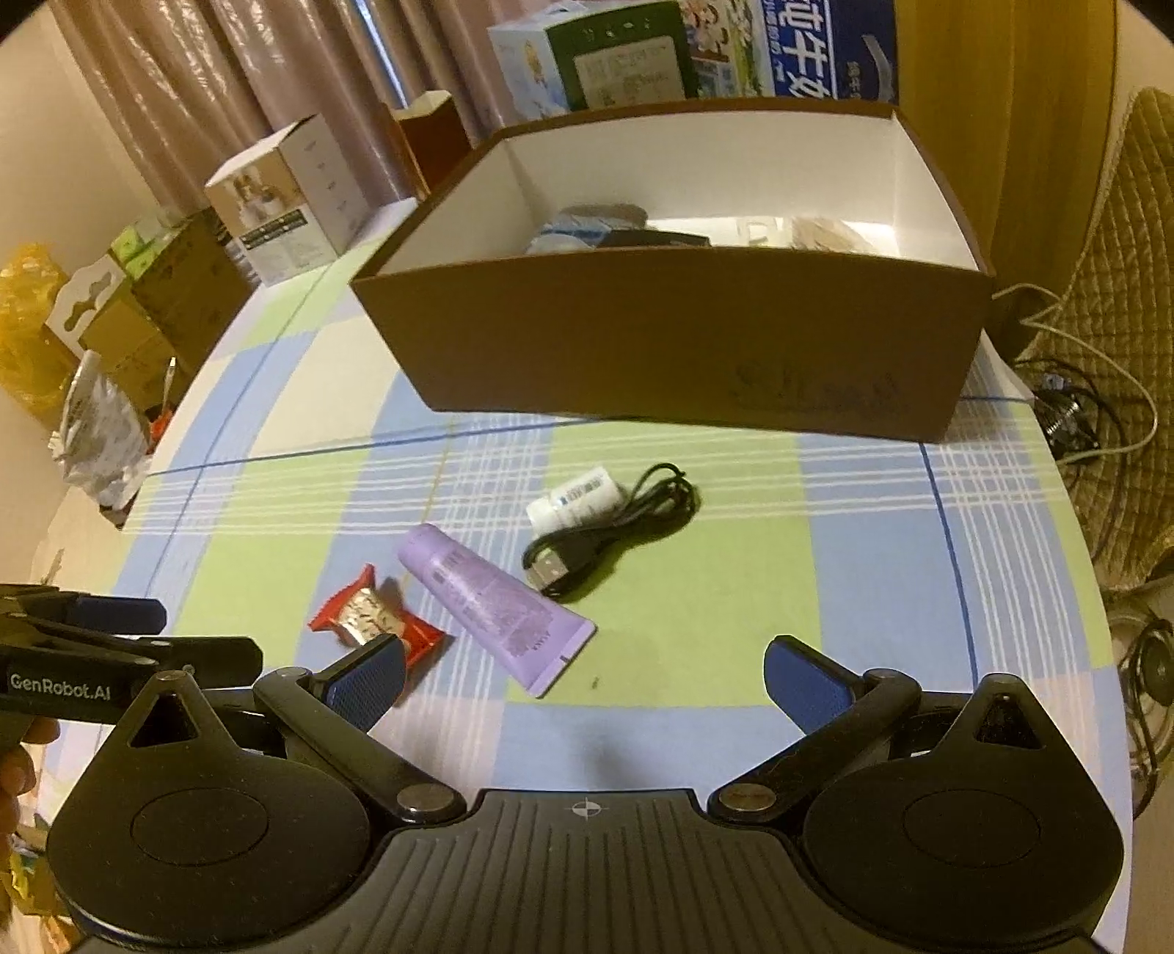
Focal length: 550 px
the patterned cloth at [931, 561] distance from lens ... 9.2 inches
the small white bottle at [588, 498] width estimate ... 0.9 inches
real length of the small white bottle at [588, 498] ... 1.9 inches
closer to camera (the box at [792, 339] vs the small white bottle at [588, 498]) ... the box
